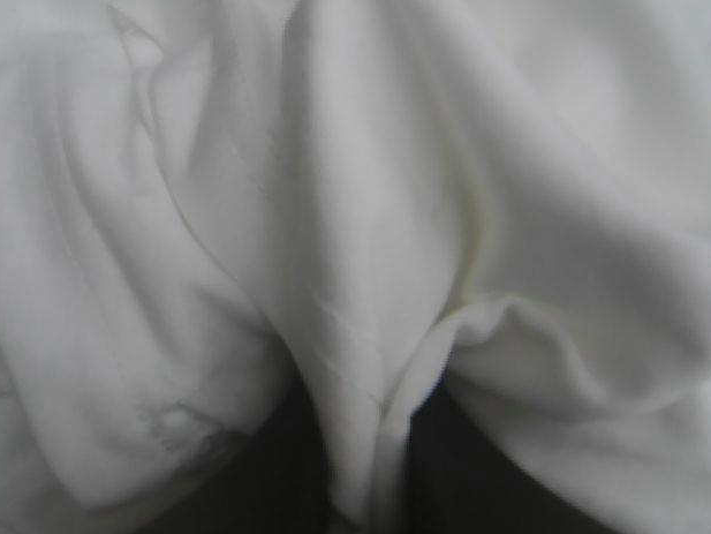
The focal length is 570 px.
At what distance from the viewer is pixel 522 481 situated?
0.243 feet

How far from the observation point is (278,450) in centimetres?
8.2

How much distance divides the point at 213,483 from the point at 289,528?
0.61 inches

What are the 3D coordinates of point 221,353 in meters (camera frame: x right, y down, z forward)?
(-0.023, 0.015, 0.099)

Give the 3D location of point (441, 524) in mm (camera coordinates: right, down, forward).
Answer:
(9, 28, 64)

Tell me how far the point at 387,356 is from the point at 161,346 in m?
0.038

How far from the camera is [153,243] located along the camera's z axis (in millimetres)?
97

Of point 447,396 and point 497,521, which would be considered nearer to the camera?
point 497,521

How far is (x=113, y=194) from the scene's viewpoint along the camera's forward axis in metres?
0.098

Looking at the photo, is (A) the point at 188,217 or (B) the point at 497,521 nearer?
(B) the point at 497,521

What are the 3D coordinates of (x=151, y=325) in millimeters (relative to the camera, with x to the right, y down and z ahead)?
(-35, 10, 98)

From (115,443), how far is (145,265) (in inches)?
1.18

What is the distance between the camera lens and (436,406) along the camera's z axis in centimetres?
9.4

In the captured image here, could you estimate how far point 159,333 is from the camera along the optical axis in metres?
0.098

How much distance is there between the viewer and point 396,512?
3.72 inches

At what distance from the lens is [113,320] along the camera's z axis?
0.098 m

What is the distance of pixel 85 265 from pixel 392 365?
0.182 ft

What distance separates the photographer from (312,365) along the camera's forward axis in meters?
0.095

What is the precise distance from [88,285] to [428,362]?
0.197 ft

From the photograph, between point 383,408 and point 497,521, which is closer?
point 497,521
